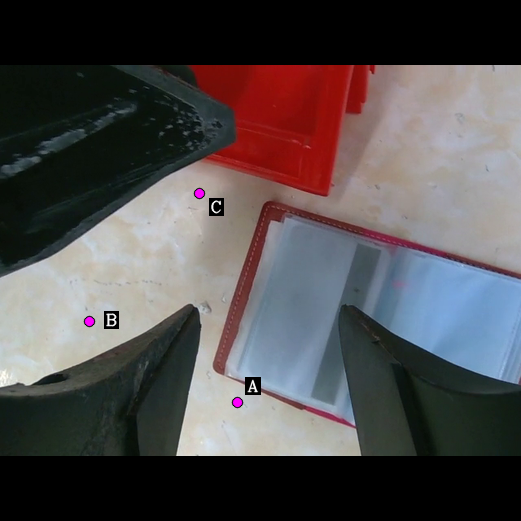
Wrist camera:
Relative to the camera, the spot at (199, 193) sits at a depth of 21.8 centimeters.
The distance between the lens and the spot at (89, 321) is 23.7 centimeters.
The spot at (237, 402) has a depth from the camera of 20.7 centimeters.
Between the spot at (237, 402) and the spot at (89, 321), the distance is 11.2 centimeters.
